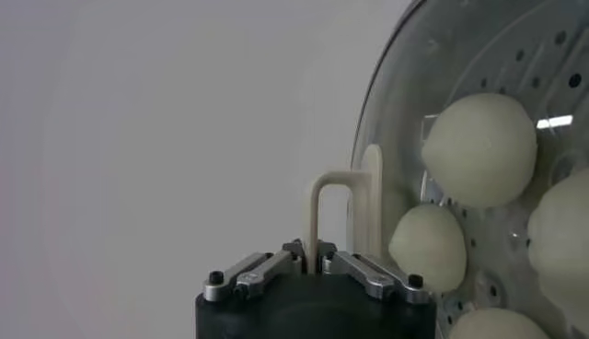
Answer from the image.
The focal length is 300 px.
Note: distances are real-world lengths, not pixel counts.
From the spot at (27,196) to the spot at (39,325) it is 21.8 cm.
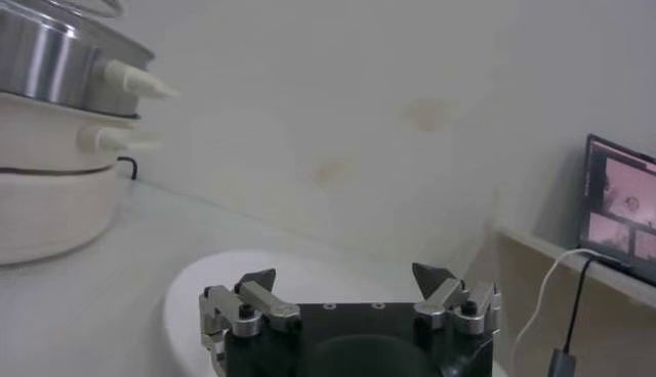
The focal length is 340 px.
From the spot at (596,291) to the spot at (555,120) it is 40.8 cm.
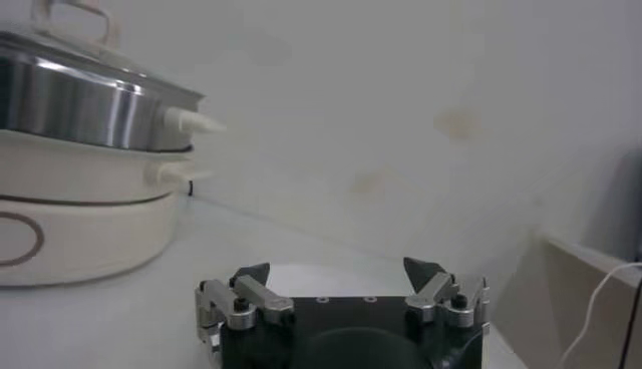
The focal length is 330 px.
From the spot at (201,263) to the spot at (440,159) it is 50.9 cm.
